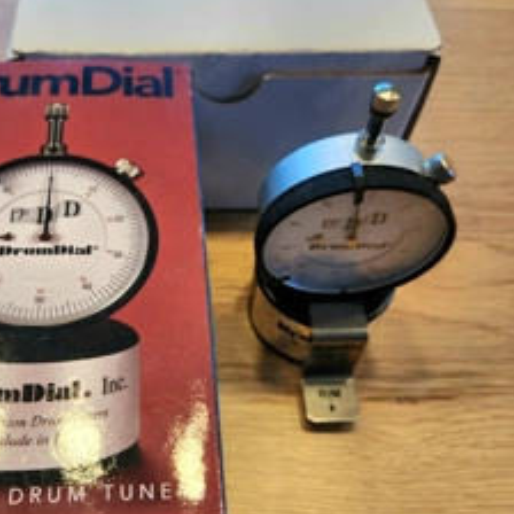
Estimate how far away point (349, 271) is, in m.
0.156
